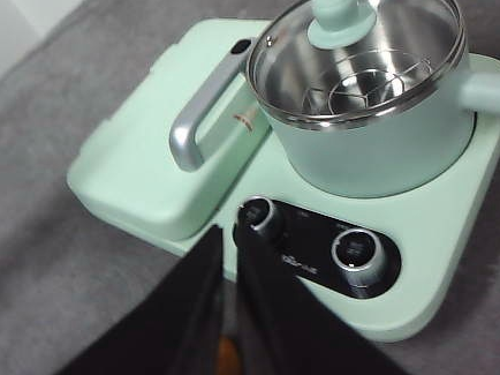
Prompt: teleop check: sideways distance from claw to the potato near [227, 366] (centimetres)? Use signs: + is right.
Response: -0.1

Prompt: Is the pot near [368, 143] beyond where the jaws end up after a 10 centimeters advance along their pointing direction? True or false?
Response: True.

Prompt: The pot near [368, 143] sits on which side of the fingers, left or right?
Response: right

Prompt: Operator here: in the gripper camera, should I jog up or down to aim at the potato near [227, 366]?
Response: down

Prompt: How far in the gripper's pointing direction does the potato near [227, 366] lie beyond the fingertips (centimetres)?
Response: 17.9

